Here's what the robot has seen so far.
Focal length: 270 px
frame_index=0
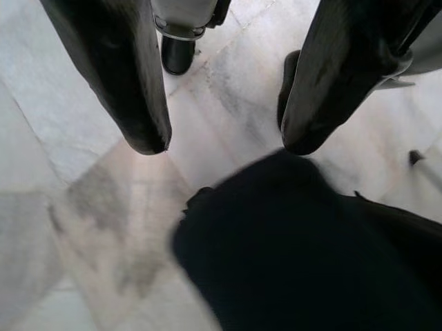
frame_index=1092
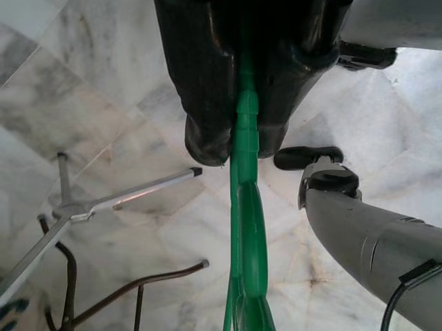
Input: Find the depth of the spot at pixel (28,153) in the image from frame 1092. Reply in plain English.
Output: The spot at pixel (28,153) in the image from frame 1092 lies at roughly 883 mm from the camera.
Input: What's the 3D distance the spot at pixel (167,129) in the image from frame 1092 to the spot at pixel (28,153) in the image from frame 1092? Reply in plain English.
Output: The straight-line distance between the spot at pixel (167,129) in the image from frame 1092 and the spot at pixel (28,153) in the image from frame 1092 is 486 mm.
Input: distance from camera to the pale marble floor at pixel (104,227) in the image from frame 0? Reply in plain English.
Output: The camera is separated from the pale marble floor at pixel (104,227) in the image from frame 0 by 607 mm.
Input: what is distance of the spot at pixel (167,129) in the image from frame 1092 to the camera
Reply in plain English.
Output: The spot at pixel (167,129) in the image from frame 1092 appears at a camera distance of 796 mm.
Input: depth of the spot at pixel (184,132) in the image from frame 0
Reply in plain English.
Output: The camera sees the spot at pixel (184,132) in the image from frame 0 at a depth of 611 mm.
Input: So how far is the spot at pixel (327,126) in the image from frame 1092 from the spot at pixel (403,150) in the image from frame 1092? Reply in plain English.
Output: The spot at pixel (327,126) in the image from frame 1092 and the spot at pixel (403,150) in the image from frame 1092 are 216 mm apart.
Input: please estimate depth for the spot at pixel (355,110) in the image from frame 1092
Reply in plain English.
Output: The camera is separated from the spot at pixel (355,110) in the image from frame 1092 by 716 mm.
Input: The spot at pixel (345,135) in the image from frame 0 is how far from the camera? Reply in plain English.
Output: The spot at pixel (345,135) in the image from frame 0 appears at a camera distance of 658 mm.
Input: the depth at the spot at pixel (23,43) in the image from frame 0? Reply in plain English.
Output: The depth of the spot at pixel (23,43) in the image from frame 0 is 558 mm.
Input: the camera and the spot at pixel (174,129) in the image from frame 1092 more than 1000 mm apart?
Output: no
